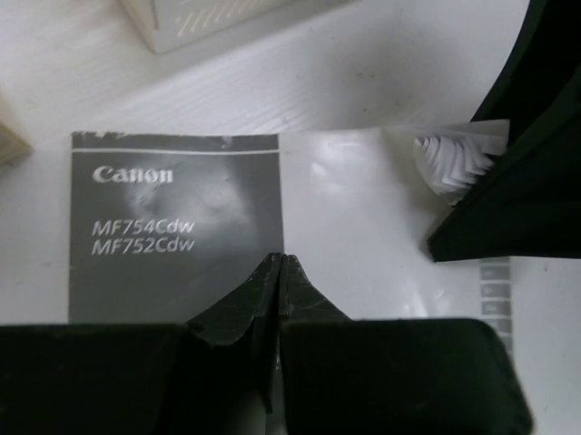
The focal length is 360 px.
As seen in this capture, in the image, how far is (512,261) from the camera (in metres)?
0.195

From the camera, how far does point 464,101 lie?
205 millimetres

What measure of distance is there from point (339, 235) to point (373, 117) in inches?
2.66

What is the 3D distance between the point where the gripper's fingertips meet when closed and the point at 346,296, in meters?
0.040

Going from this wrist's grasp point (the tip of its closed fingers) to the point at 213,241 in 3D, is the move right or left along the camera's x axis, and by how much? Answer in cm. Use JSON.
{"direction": "left", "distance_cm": 2.9}

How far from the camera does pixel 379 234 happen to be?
177mm

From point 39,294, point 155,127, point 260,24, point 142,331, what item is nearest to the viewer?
point 142,331

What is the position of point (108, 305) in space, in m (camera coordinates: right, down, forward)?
(-0.075, 0.034, 0.143)

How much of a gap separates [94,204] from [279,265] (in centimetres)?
8.4

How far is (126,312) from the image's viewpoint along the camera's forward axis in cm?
14.4

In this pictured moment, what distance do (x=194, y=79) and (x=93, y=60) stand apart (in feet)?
0.146

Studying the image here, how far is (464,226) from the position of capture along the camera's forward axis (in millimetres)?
144

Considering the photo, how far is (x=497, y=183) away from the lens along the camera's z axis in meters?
0.128

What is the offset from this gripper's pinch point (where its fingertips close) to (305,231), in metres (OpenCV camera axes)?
(0.012, -0.012, 0.018)

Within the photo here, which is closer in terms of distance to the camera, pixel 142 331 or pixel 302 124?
pixel 142 331

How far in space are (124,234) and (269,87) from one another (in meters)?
0.097

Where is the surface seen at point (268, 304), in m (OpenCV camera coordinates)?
(-0.006, 0.021, 0.091)

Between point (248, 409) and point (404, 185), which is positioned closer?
point (248, 409)

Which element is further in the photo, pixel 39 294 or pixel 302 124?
pixel 302 124

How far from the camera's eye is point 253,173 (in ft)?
0.545

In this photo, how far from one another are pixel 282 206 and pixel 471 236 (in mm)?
82

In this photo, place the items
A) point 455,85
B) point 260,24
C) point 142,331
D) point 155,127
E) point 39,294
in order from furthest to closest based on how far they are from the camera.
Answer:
1. point 455,85
2. point 260,24
3. point 155,127
4. point 39,294
5. point 142,331

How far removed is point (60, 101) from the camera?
15.2 cm

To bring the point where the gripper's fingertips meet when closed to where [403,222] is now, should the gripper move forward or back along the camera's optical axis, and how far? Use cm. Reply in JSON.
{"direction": "forward", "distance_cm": 3.2}

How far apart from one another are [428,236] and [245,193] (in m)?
0.095

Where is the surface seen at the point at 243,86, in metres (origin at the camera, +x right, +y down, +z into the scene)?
(-0.024, -0.067, 0.173)

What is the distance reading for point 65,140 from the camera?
15.0 cm
